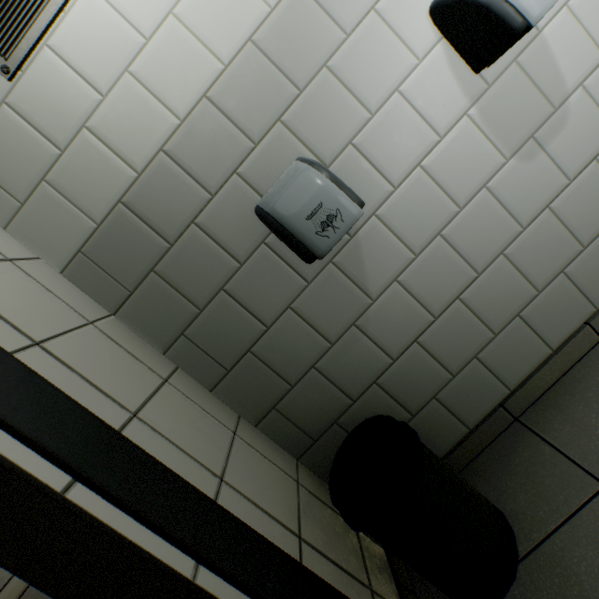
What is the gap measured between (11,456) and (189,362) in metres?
0.67

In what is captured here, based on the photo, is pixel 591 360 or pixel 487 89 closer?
pixel 487 89

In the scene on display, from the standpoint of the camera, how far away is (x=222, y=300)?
1217mm

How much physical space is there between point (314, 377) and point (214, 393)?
43cm

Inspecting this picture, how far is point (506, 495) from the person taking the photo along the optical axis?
116cm

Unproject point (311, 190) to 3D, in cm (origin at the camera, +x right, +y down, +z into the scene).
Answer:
(4, -35, 97)

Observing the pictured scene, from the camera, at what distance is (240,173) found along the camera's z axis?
1138 mm

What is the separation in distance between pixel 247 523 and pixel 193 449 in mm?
269

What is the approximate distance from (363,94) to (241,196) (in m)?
0.59

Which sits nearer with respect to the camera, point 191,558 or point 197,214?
point 191,558

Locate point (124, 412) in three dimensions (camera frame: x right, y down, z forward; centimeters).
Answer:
(-51, 33, 87)

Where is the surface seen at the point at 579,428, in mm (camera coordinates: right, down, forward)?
(1058, 486, 1131)

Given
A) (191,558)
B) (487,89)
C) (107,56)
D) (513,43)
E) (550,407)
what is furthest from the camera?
(550,407)

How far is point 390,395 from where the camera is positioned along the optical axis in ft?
4.32

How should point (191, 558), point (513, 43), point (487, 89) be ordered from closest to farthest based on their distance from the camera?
1. point (191, 558)
2. point (513, 43)
3. point (487, 89)

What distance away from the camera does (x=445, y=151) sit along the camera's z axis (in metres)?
1.16

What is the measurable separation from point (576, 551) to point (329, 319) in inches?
41.3

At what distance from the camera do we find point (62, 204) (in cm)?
113

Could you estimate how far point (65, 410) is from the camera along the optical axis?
28.5 inches

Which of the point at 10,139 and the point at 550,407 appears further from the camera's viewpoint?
the point at 550,407

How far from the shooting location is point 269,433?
52.1 inches

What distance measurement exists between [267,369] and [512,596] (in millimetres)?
1092

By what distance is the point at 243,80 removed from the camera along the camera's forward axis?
3.56ft
